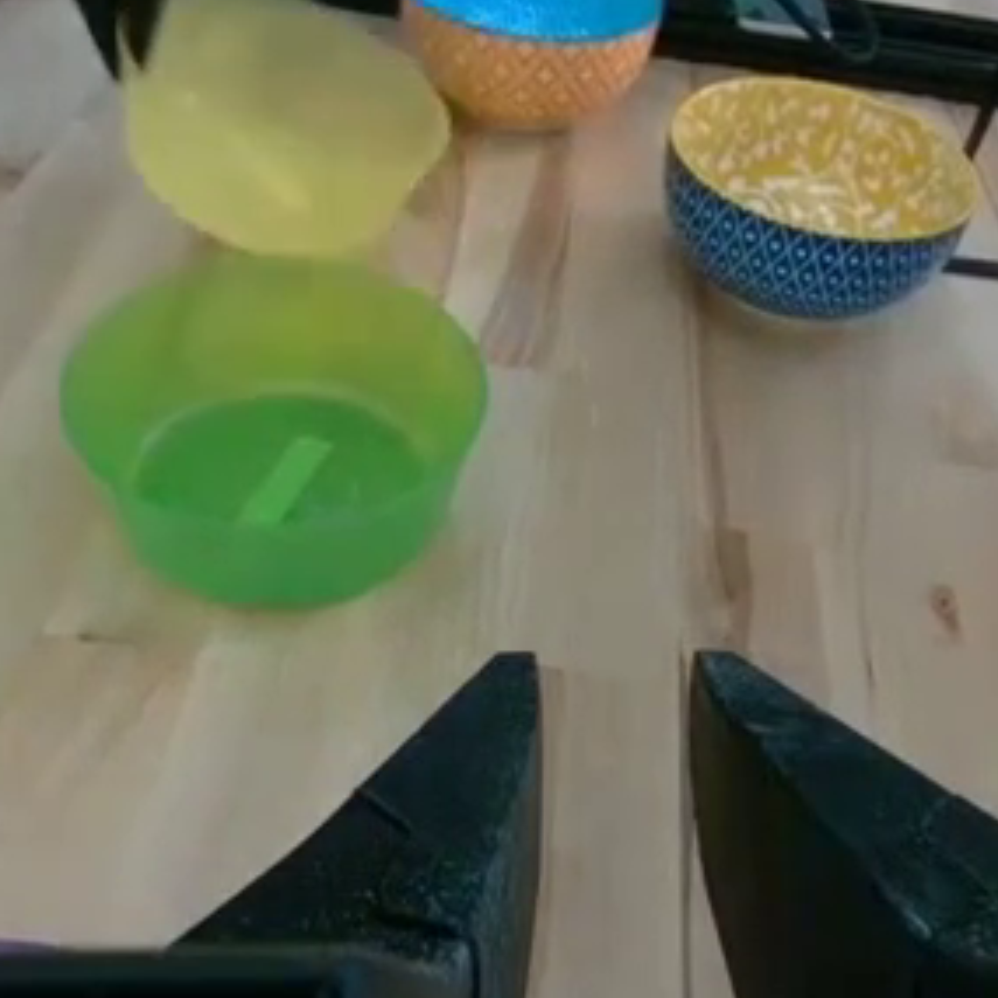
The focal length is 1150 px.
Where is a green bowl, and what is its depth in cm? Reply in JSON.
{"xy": [274, 383], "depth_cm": 37.5}
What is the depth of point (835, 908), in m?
0.07
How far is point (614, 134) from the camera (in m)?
0.54
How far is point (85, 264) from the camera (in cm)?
41.9
